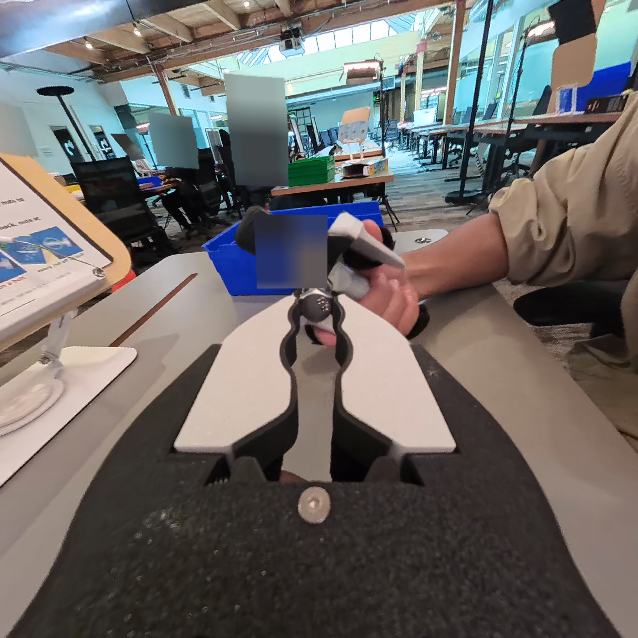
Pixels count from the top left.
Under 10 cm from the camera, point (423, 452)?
yes
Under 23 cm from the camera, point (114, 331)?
no
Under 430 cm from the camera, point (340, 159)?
yes
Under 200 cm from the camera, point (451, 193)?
no
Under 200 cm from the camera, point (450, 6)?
no
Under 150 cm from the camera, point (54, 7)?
no
